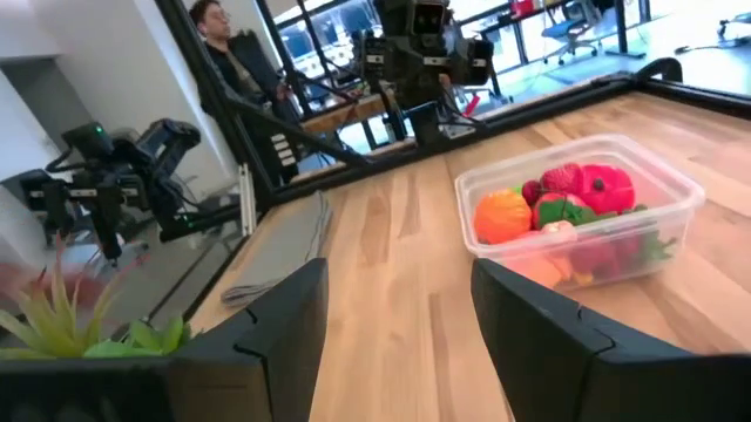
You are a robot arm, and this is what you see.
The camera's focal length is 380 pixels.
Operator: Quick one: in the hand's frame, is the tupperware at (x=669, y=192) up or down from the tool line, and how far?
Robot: Down: 3.6 cm
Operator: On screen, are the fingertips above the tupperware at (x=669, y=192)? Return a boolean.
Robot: False
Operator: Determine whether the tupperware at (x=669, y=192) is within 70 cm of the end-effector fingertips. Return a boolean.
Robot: True
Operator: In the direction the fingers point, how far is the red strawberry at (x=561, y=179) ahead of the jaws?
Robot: 24.9 cm
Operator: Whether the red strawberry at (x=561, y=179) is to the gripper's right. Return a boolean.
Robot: True
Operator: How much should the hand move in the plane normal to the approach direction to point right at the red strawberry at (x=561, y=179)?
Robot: Right: 16.4 cm, then down: 4.3 cm
